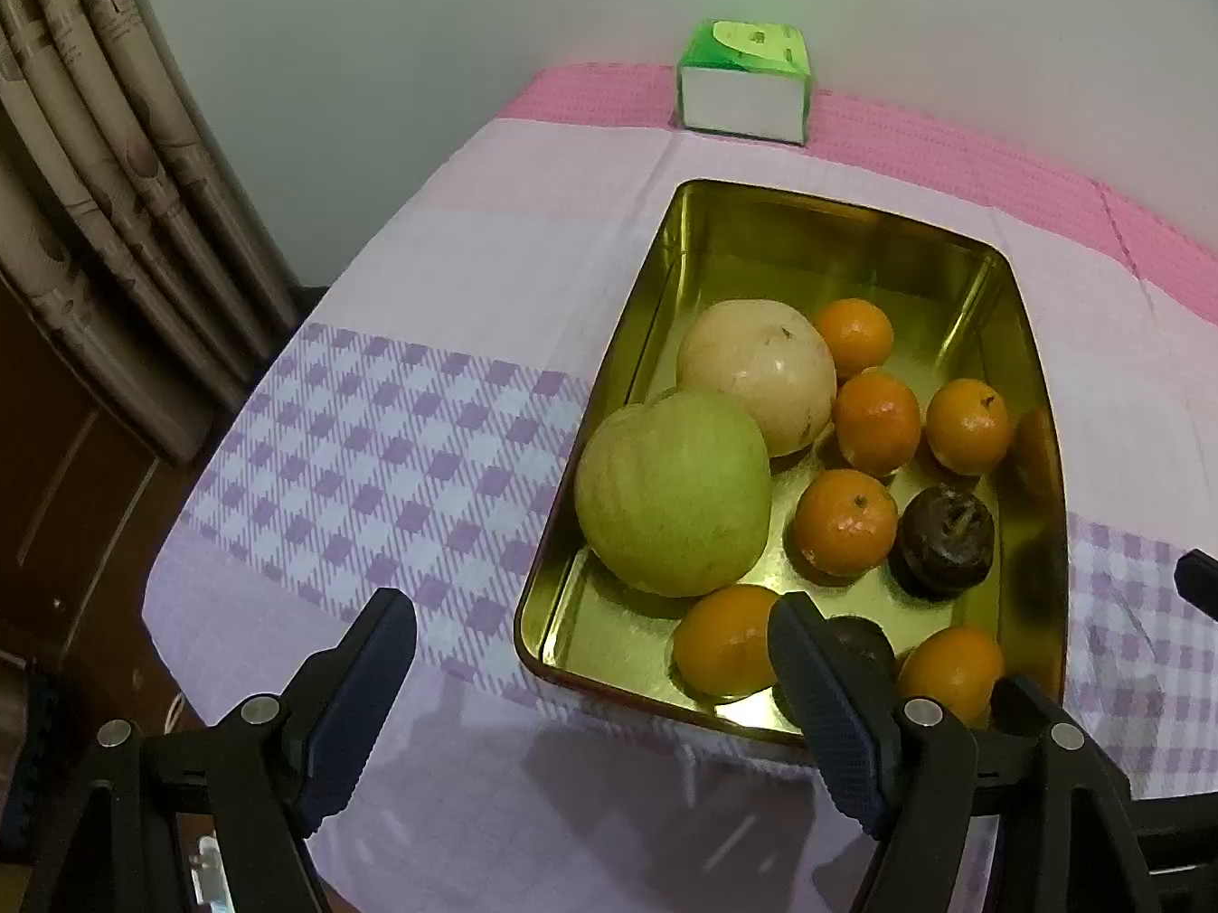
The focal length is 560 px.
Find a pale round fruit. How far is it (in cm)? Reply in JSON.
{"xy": [755, 352], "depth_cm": 19.2}
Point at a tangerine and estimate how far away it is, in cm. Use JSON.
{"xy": [845, 522], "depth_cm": 17.6}
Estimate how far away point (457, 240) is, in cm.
32.5
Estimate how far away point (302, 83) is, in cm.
57.6
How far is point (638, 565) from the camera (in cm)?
16.4
